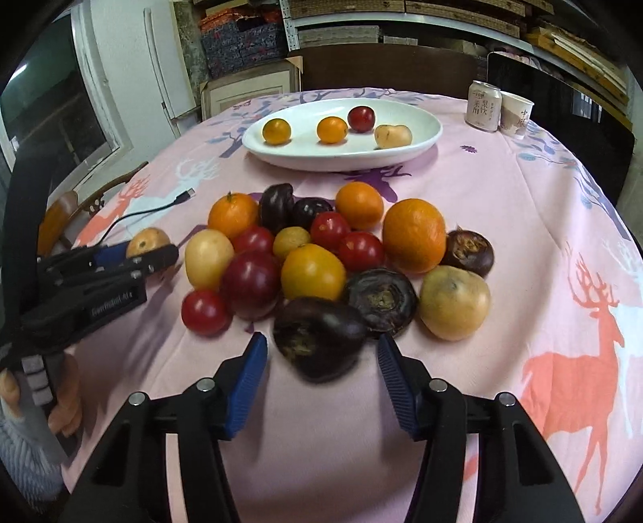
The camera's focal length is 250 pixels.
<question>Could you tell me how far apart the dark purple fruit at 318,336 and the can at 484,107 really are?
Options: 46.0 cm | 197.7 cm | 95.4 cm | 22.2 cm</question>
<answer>46.0 cm</answer>
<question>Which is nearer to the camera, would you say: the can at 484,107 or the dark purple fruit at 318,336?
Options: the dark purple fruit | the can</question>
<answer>the dark purple fruit</answer>
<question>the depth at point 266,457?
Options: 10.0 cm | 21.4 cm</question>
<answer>10.0 cm</answer>
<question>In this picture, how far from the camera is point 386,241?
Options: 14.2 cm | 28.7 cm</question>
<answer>14.2 cm</answer>
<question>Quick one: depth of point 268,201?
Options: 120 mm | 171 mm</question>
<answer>171 mm</answer>
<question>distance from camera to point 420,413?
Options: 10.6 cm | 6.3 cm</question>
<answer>6.3 cm</answer>
